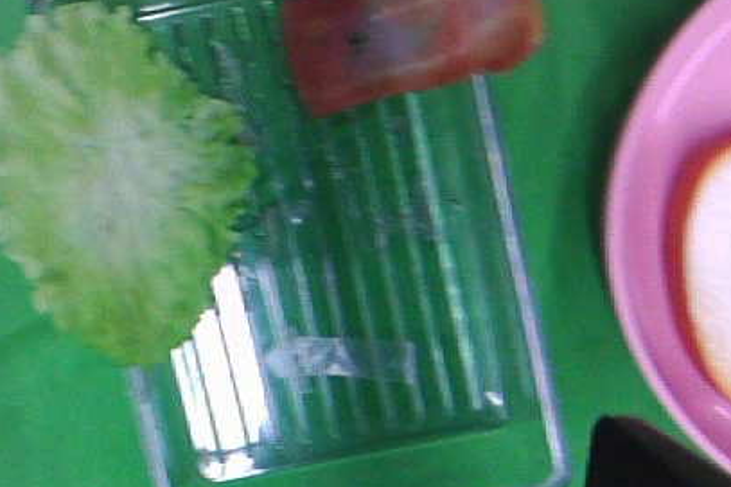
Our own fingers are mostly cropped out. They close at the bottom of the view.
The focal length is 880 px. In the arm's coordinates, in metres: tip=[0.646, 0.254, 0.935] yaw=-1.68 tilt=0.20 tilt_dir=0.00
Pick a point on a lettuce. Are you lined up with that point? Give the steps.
Lettuce: pixel (108, 202)
Going straight down, the gripper lands at: (282, 245)
Error right in the picture ≈ -0.055 m
Error up in the picture ≈ 0.019 m
Picture right, in the arm's axes = (cos(yaw), sin(yaw)) = (cos(-1.68), sin(-1.68)) = (-0.109, -0.994)
Picture up, in the arm's axes = (-sin(yaw), cos(yaw)) = (0.994, -0.109)
Move = error right · picture right + error up · picture up = -0.055 · (-0.109, -0.994) + 0.019 · (0.994, -0.109) = (0.025, 0.053) m
Target = tip + move = (0.646, 0.254) + (0.025, 0.053) = (0.671, 0.307) m
Length of the move = √(0.025² + 0.053²) = 0.059 m
Lined up (within 0.02 m)? 0.059 ≥ 0.02, so no
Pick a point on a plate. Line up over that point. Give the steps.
Plate: pixel (645, 220)
Going straight down, the gripper lands at: (282, 245)
Error right in the picture ≈ 0.128 m
Error up in the picture ≈ 0.013 m
Picture right, in the arm's axes = (cos(yaw), sin(yaw)) = (cos(-1.68), sin(-1.68)) = (-0.109, -0.994)
Picture up, in the arm's axes = (-sin(yaw), cos(yaw)) = (0.994, -0.109)
Move = error right · picture right + error up · picture up = 0.128 · (-0.109, -0.994) + 0.013 · (0.994, -0.109) = (-0.001, -0.129) m
Target = tip + move = (0.646, 0.254) + (-0.001, -0.129) = (0.645, 0.125) m
Length of the move = √((-0.001)² + (-0.129)²) = 0.129 m
Lined up before the move (within 0.02 m)? 0.129 ≥ 0.02, so no
